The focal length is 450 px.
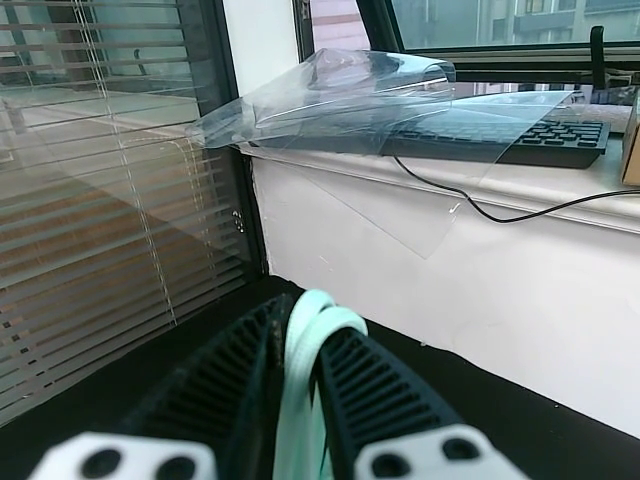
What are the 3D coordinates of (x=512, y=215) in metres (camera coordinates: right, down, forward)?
(0.206, -0.019, 0.479)

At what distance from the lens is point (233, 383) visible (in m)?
0.097

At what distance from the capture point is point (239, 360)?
0.104 meters

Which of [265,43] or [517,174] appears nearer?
[517,174]

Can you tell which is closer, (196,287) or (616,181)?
(616,181)

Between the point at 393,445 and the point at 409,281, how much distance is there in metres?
0.546

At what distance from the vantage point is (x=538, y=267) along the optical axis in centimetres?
48.8

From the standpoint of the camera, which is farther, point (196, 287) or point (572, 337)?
point (196, 287)

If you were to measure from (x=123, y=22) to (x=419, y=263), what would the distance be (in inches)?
19.52

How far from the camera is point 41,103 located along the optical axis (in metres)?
0.558

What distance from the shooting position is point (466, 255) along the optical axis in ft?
1.770

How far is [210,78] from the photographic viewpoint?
67.7 cm

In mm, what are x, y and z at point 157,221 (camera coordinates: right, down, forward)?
(-246, -19, 701)

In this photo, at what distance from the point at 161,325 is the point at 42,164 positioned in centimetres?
30.8

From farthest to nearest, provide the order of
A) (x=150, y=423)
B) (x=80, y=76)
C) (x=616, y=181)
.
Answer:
(x=80, y=76), (x=616, y=181), (x=150, y=423)

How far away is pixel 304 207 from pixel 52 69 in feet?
1.213

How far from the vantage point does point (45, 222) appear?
0.598 meters

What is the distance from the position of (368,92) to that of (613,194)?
0.350 meters

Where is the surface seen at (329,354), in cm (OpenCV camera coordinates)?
(0.3, 2.9, 10.9)

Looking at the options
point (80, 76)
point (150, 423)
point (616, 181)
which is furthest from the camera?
point (80, 76)

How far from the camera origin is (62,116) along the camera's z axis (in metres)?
0.577

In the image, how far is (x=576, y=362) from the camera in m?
0.502

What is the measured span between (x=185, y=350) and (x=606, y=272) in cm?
58.0
